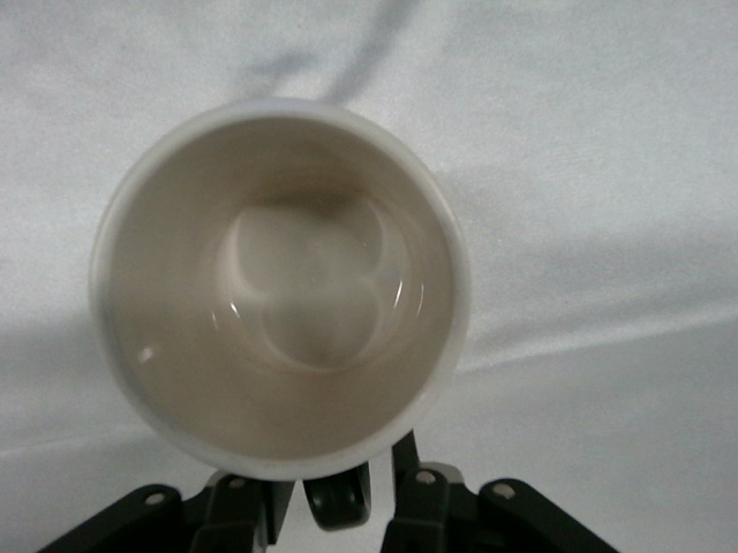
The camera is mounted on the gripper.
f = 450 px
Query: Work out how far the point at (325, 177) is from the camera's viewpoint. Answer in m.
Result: 0.183
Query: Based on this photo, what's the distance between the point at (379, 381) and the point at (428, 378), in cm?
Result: 2.1
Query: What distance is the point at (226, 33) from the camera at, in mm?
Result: 192
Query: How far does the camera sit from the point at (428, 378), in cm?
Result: 16.1
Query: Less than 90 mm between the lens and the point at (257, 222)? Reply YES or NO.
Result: NO
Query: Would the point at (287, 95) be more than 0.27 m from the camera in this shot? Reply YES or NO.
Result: NO
